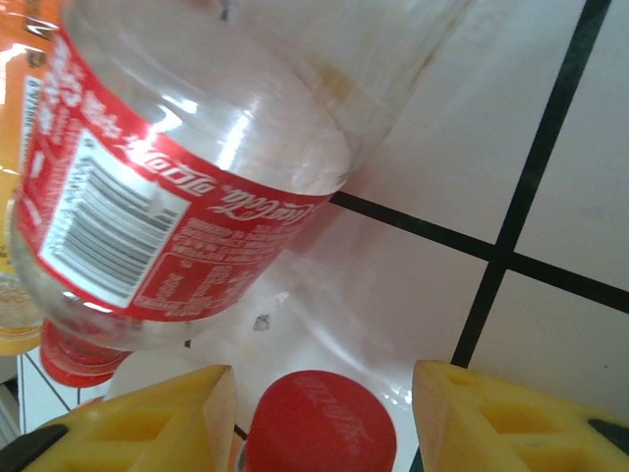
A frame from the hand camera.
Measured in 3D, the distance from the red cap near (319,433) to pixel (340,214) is 5.5 centimeters.
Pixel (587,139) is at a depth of 7.1 centimeters.
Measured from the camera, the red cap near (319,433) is 7.3 centimeters away.
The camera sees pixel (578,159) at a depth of 7.3 centimeters.
